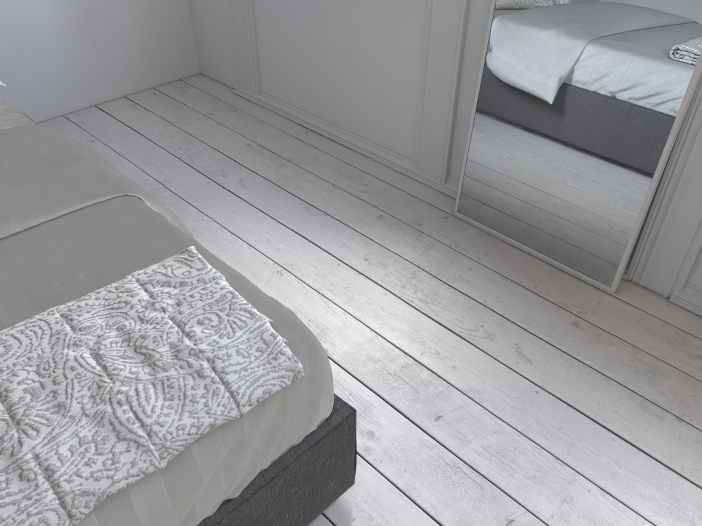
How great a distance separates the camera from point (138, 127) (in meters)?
3.00

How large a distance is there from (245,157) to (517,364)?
62.5 inches

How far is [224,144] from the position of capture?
9.40ft

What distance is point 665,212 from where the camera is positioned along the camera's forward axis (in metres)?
1.90

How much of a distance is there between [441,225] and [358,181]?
1.49 ft

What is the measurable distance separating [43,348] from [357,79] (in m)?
1.98

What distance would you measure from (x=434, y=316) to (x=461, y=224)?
0.54m

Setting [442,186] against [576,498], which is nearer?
[576,498]

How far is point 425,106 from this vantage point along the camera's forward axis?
2416mm

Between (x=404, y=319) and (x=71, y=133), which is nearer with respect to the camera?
(x=404, y=319)

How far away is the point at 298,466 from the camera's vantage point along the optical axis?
47.2 inches

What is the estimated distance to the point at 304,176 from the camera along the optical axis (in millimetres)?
2637

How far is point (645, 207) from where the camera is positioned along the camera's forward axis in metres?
1.85

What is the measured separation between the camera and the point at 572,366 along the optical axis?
1780 millimetres

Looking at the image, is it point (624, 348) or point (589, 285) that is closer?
point (624, 348)

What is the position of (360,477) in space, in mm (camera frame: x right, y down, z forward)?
(24, 532, 1491)

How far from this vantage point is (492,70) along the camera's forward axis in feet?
6.72

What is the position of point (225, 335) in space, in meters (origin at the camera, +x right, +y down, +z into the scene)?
(-0.22, 0.13, 1.05)

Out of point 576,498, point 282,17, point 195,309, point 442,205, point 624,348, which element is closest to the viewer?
point 195,309

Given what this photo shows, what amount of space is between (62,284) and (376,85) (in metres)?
1.73

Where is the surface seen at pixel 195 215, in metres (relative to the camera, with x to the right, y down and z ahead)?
(-0.61, -0.18, 2.40)

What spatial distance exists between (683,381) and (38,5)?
9.95 feet

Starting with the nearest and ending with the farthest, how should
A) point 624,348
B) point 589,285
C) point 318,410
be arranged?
point 318,410
point 624,348
point 589,285
